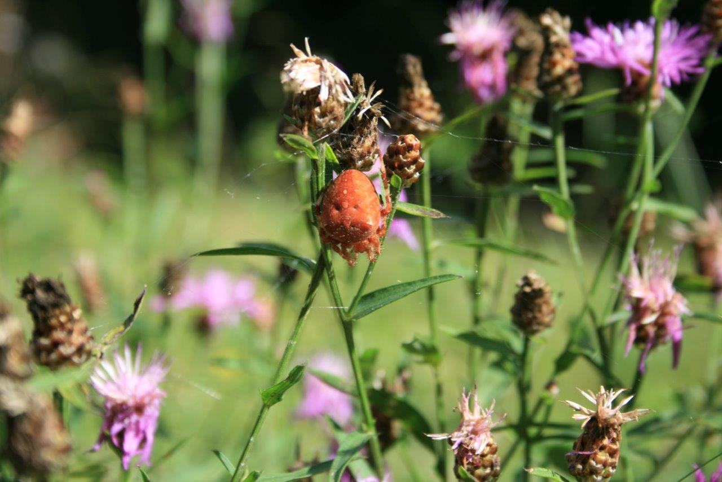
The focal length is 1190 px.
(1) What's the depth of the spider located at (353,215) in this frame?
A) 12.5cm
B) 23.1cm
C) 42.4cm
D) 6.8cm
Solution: B
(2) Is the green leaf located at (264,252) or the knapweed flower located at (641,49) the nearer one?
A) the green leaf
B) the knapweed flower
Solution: A
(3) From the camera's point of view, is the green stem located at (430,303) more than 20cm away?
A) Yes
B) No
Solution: A
